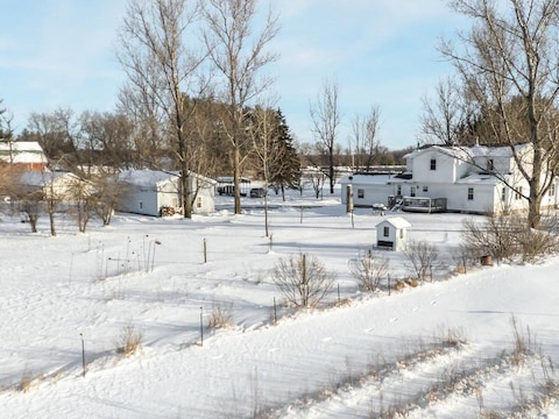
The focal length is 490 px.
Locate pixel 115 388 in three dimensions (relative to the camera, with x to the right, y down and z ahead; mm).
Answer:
(-2473, 2701, 7375)

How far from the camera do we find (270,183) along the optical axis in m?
51.9

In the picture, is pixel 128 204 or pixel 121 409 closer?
pixel 121 409

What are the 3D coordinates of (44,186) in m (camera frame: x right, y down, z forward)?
(-12.12, -1.17, 25.16)

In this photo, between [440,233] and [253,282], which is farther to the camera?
[440,233]

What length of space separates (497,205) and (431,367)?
2870 centimetres

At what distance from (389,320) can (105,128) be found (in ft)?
240

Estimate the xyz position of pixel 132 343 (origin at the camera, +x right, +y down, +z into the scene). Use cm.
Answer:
(-263, 240, 872)

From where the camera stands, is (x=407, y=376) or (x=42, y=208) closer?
(x=407, y=376)

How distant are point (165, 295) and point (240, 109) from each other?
22.5 metres

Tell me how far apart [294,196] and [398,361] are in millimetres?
46617

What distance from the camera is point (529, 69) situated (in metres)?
22.4

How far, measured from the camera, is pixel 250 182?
71073mm

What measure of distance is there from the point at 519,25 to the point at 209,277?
18.0 meters

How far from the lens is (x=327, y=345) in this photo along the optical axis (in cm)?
927

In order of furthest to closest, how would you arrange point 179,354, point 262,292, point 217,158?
point 217,158 > point 262,292 > point 179,354

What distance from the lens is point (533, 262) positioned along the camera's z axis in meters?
16.1

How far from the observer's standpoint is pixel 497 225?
54.5 feet

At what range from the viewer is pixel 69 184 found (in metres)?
26.5

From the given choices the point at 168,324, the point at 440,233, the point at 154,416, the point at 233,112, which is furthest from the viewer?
the point at 233,112

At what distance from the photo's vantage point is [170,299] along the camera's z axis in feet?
39.8

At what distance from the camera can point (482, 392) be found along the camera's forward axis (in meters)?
7.03

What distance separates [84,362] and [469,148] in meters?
34.3
